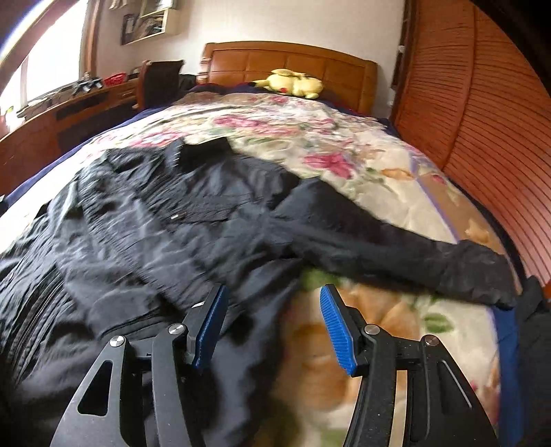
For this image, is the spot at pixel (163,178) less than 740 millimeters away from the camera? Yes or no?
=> Yes.
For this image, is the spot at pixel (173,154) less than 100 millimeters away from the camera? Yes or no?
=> No.
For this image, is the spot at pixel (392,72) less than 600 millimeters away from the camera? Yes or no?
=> No.
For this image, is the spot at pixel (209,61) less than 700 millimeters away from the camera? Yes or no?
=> No.
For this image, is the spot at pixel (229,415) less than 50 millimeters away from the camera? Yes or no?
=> No.
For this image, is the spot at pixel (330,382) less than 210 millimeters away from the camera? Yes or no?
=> Yes.
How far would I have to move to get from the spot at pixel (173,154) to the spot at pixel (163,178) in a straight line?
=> 69 millimeters.
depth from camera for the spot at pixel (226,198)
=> 302 millimeters.
